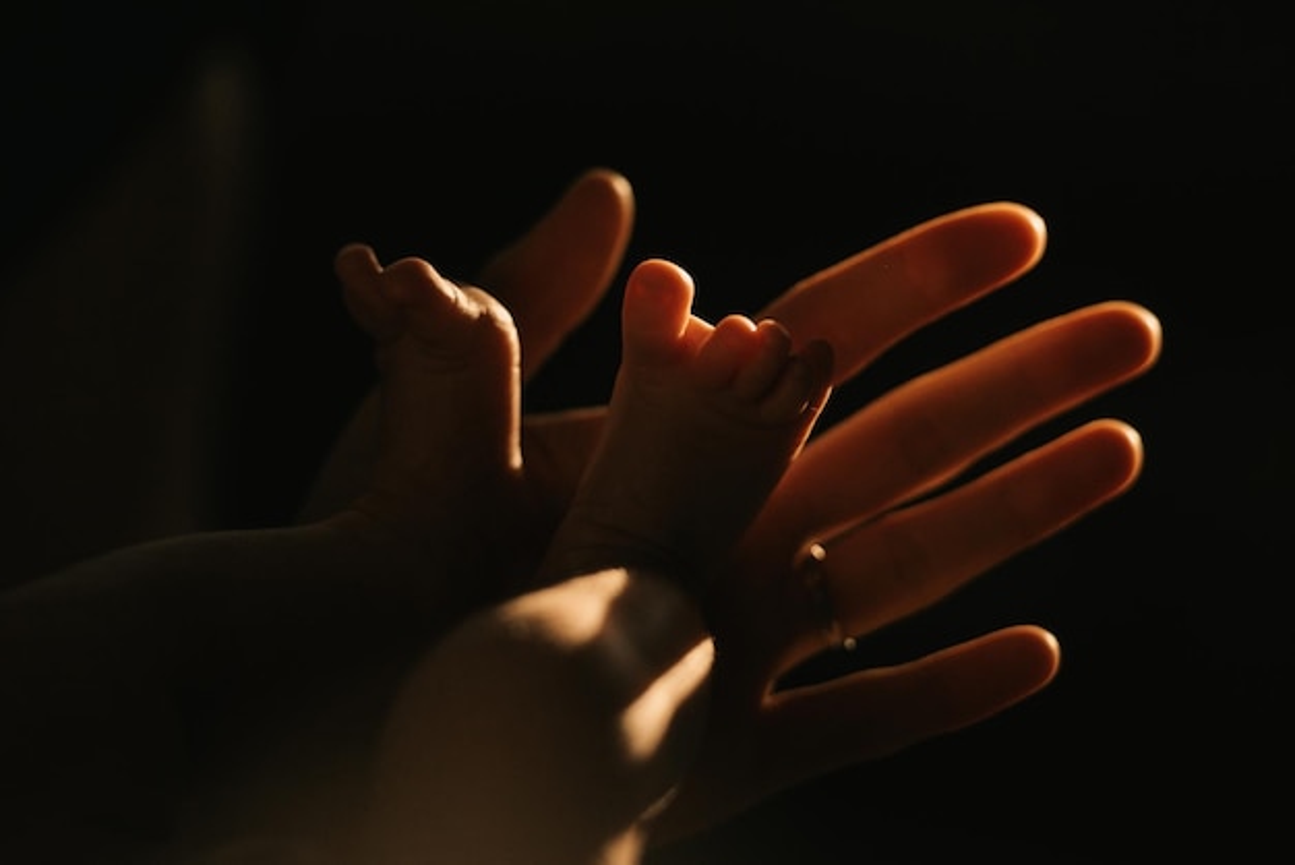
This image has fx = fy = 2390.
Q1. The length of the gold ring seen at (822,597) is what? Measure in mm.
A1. Estimated 19 mm.

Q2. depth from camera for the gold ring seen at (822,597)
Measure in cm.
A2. About 42.5 cm.

